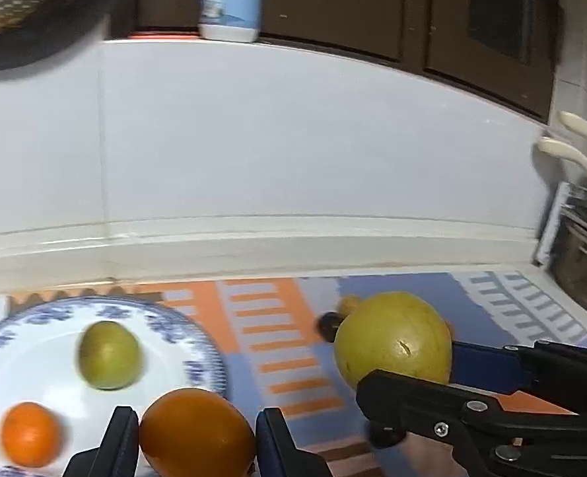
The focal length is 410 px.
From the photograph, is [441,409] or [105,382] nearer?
[441,409]

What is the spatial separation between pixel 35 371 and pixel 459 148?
558 mm

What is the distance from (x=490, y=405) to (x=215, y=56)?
0.361 meters

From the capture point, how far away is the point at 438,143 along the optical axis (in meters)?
0.509

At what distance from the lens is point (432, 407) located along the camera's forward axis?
125 millimetres

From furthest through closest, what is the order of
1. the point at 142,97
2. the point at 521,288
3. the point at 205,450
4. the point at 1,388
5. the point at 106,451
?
the point at 521,288 → the point at 142,97 → the point at 1,388 → the point at 205,450 → the point at 106,451

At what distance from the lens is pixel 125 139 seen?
0.360 meters

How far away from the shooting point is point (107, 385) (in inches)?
9.53

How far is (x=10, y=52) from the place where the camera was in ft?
0.858

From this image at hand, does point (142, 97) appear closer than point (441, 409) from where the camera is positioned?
No

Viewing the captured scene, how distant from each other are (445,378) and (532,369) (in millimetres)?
44

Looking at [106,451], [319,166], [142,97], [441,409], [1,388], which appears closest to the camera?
[106,451]

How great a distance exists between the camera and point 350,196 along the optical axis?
1.611 ft

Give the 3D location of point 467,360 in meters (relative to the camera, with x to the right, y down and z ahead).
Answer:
(0.083, 0.051, 0.171)

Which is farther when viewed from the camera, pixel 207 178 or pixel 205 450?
pixel 207 178

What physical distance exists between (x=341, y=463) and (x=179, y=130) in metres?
0.323

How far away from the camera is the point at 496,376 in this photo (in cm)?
16.2

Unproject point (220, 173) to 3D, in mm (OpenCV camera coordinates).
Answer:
(-73, -68, 414)

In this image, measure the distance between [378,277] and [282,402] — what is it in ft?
0.804

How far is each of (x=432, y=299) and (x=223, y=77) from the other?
13.32 inches

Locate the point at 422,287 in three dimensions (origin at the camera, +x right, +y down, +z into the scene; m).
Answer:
(0.164, 0.054, 0.492)

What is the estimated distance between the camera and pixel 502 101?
610 mm

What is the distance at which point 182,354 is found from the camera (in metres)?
0.300
